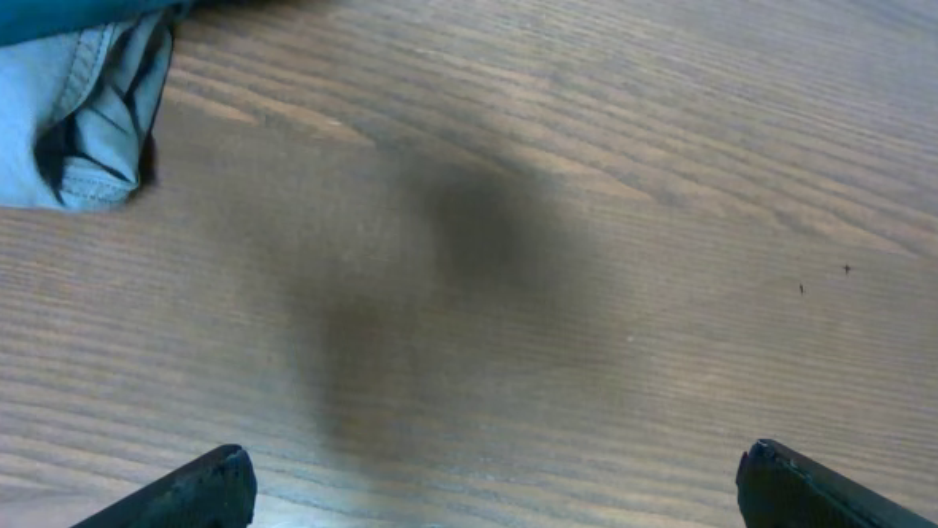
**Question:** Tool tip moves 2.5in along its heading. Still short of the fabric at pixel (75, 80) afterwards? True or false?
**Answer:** True

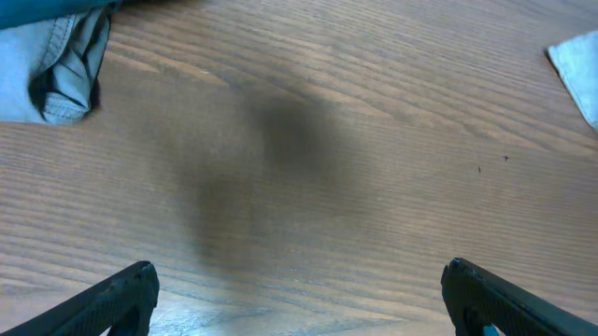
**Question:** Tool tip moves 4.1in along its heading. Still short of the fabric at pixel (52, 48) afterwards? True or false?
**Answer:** True

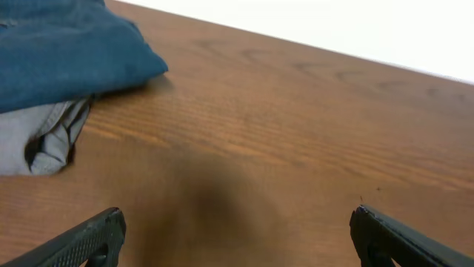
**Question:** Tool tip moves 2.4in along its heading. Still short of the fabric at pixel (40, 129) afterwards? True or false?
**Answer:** True

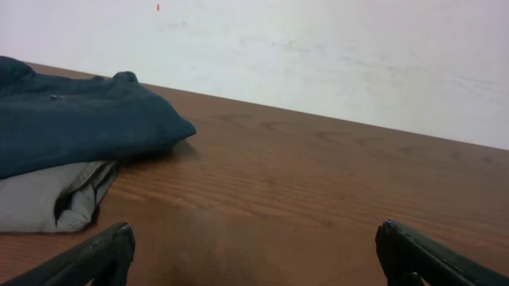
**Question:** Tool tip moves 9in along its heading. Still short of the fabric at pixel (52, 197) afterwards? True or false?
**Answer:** False

